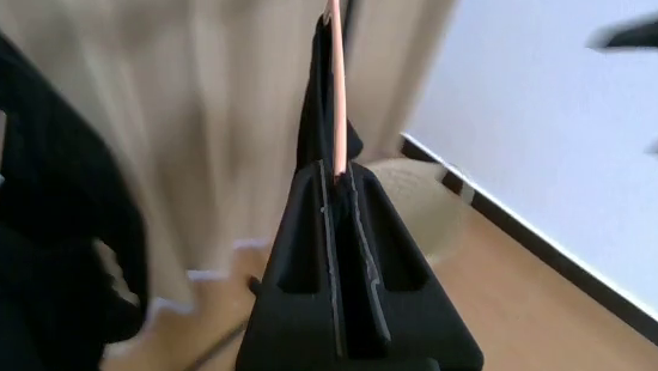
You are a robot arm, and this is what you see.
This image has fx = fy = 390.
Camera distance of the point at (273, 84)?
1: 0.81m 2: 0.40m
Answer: 1: 0.81m
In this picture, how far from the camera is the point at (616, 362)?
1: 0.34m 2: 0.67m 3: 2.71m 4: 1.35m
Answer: 4: 1.35m
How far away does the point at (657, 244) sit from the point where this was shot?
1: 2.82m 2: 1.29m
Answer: 2: 1.29m
